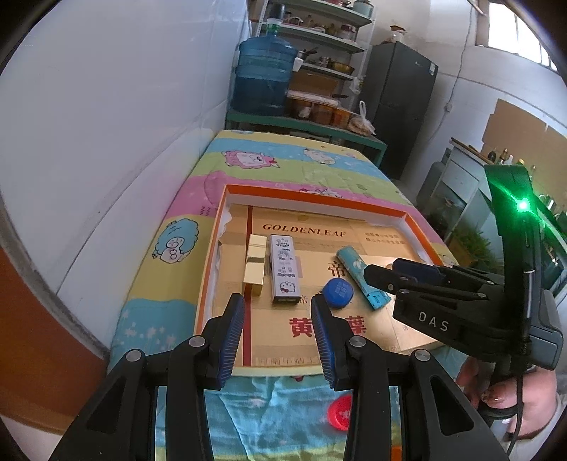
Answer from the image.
Operator: Does reaching the red cap near (341, 413) with the camera take a longer move than reaching the blue cap near (338, 292)?
Robot: no
Operator: If the robot must leave behind whichever item appears nearer the top of the photo, which of the blue cap near (338, 292) or the red cap near (341, 413) does it take?
Robot: the red cap
